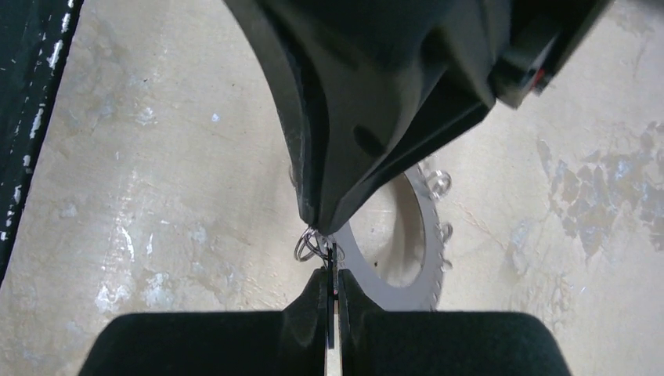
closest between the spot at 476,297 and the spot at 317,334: The spot at 317,334
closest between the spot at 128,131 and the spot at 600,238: The spot at 128,131
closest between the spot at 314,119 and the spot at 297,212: The spot at 314,119
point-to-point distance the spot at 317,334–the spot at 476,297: 0.271 m
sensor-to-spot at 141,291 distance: 0.220 m
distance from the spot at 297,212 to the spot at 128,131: 0.125 m
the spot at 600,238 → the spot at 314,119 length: 0.340 m
